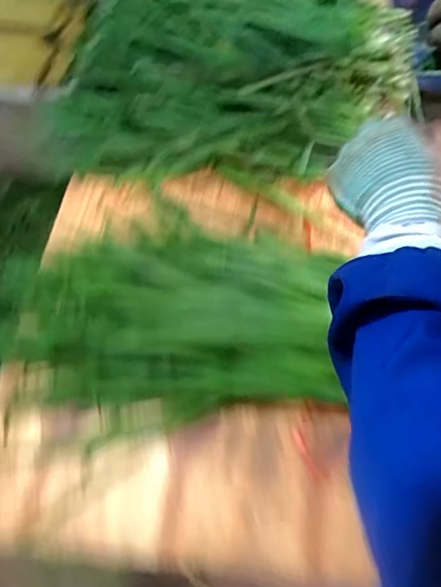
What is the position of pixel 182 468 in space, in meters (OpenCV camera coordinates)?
(-0.037, 0.168, 0.479)

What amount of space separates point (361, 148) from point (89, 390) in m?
0.338

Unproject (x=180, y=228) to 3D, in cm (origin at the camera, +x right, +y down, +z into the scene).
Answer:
(-5.0, -8.1, 59.9)

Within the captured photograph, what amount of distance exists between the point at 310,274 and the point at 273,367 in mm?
114

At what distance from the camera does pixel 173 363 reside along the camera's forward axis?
1.589 feet

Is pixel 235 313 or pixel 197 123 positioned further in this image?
pixel 197 123

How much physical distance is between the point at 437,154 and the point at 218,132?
332 mm

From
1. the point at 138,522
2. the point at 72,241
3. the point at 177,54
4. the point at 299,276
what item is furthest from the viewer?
the point at 177,54

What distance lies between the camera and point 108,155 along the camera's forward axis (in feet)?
2.144

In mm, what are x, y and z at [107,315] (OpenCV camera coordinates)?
(-113, 22, 494)

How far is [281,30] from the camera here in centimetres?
63.4

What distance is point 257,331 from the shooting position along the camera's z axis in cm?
48.2

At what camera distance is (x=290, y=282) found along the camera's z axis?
1.692 ft

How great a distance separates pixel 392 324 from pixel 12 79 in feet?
4.269

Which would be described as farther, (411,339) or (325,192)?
(325,192)

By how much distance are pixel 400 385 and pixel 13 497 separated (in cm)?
39.1

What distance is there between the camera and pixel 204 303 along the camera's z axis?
496 millimetres

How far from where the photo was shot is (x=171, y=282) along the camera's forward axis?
51.0 centimetres

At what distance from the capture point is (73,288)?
0.544 meters

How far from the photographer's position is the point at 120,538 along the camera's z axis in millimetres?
459

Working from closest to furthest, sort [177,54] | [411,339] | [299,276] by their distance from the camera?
[411,339], [299,276], [177,54]

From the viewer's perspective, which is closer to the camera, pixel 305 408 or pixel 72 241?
pixel 305 408

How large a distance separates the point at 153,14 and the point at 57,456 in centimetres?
60.6
